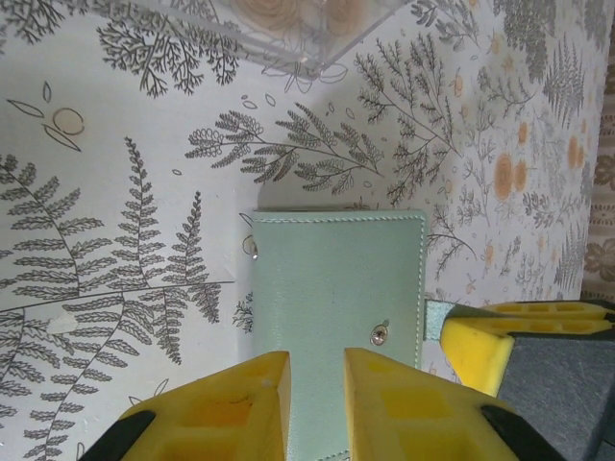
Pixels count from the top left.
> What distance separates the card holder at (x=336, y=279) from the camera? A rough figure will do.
Maybe 15 cm.
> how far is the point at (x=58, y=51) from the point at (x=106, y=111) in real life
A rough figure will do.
It comes to 2 cm.
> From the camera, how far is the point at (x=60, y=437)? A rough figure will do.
About 11 cm from the camera.
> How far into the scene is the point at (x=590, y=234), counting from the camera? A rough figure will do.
60 cm.
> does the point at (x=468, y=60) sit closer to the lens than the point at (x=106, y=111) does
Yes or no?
no
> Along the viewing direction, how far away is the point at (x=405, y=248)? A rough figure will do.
That's 16 cm.
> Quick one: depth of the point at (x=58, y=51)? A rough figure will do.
Roughly 10 cm.
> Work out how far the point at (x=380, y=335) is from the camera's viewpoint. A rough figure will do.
The point at (x=380, y=335) sits about 16 cm away.
